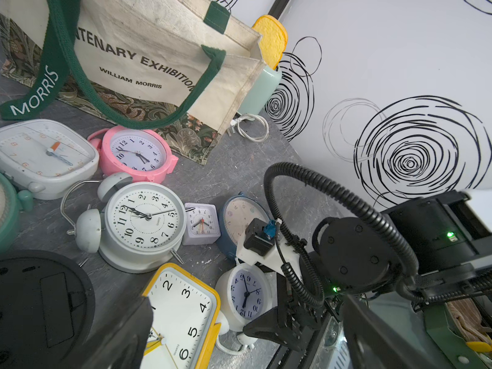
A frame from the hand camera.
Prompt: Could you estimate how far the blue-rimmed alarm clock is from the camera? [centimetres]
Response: 41.7

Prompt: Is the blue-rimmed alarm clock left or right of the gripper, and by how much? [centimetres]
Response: left by 1.1

